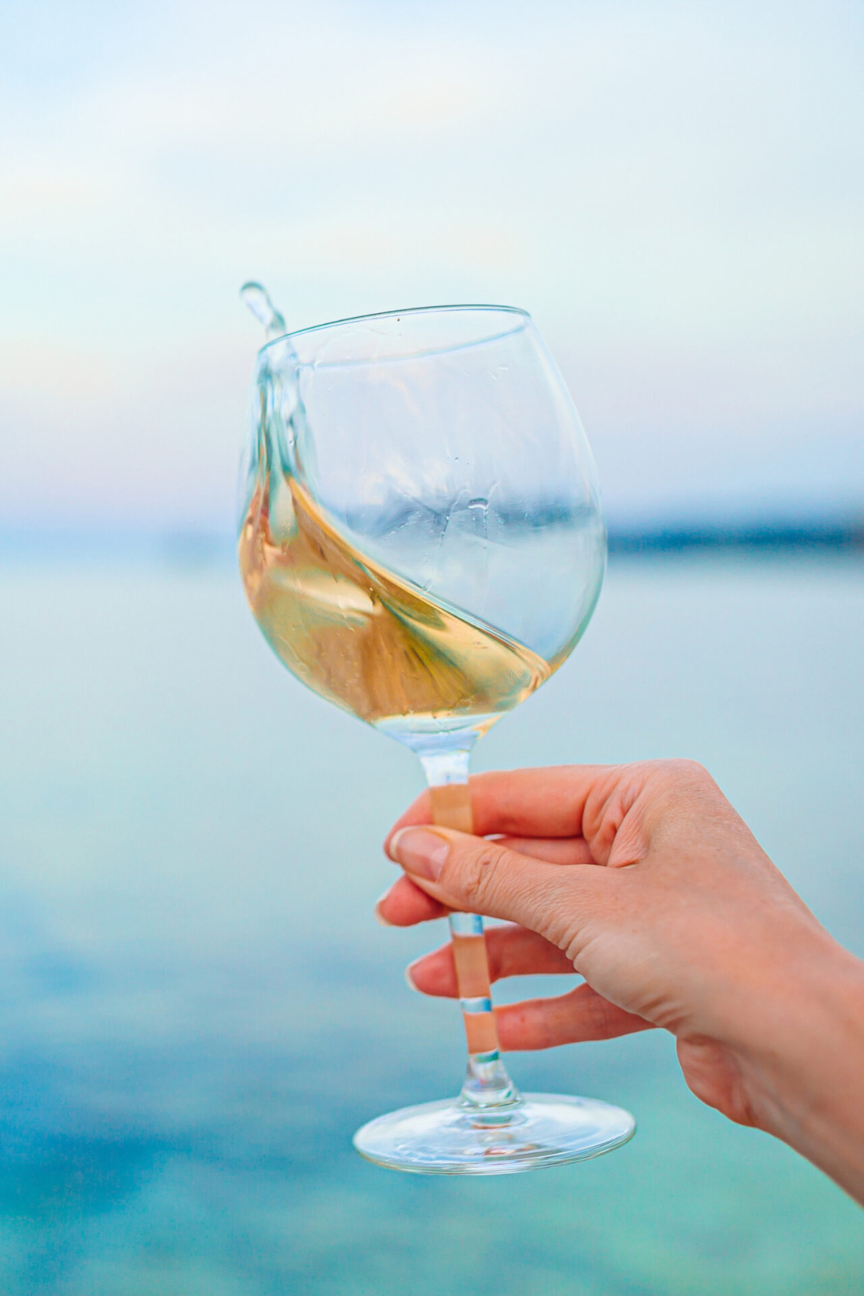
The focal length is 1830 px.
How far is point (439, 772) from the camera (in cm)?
48.9
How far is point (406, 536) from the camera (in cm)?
44.0
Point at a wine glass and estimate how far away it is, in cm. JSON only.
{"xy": [426, 609], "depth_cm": 44.4}
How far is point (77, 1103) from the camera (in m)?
0.508
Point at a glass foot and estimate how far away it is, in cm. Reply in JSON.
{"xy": [494, 1135], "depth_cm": 46.6}
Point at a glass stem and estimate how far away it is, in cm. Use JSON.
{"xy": [469, 950], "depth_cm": 48.1}
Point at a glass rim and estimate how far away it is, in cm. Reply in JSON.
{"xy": [398, 315], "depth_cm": 44.6}
